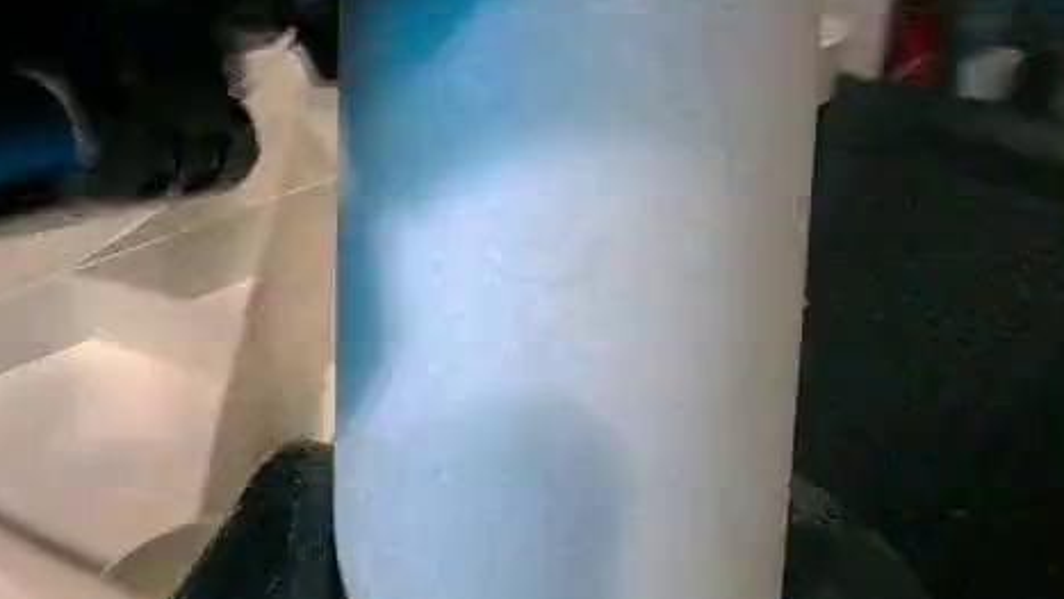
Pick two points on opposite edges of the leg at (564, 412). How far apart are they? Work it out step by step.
Real size ≈ 4.1 cm
Opposite edges: (336, 409), (793, 416)
Size in pixels = √((793 - 336)² + (416 - 409)²) = 457 px
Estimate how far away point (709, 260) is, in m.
0.07
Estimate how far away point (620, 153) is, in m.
0.07
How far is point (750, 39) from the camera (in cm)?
7.1
